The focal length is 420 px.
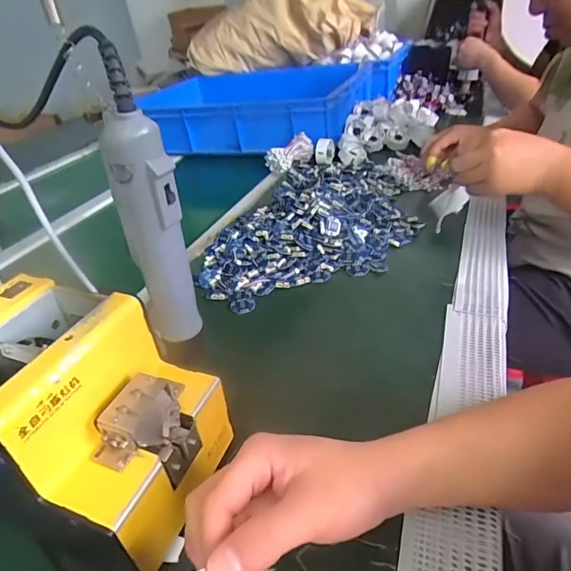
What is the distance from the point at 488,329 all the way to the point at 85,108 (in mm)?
1773

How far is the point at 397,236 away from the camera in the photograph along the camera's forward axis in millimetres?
619

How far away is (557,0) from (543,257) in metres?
0.366

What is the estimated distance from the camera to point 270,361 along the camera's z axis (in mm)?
459

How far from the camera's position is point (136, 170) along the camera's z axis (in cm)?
24.5

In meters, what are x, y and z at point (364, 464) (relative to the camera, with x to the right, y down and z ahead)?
(0.045, 0.102, 0.239)

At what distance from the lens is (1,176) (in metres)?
1.084

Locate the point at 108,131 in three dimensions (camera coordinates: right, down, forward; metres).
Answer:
(-0.101, -0.088, 0.241)

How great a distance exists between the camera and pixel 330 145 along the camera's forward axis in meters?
0.894

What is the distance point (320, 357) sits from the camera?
17.65 inches

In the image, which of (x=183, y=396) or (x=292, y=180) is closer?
(x=183, y=396)

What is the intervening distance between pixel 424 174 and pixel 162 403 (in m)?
0.681

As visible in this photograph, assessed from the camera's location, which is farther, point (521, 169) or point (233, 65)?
point (233, 65)

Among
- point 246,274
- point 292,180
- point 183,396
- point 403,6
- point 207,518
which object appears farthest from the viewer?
point 403,6

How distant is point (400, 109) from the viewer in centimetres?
104.3

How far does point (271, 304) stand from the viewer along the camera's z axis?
0.525 metres

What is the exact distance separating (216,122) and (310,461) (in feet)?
2.984

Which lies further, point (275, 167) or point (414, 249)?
point (275, 167)

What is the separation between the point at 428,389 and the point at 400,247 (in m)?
0.266

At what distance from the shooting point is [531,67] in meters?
1.545

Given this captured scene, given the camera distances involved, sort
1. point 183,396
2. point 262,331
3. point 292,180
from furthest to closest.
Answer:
point 292,180 → point 262,331 → point 183,396

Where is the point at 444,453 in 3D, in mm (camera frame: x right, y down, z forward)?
(99, 105, 263)

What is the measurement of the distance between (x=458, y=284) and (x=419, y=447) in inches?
11.99
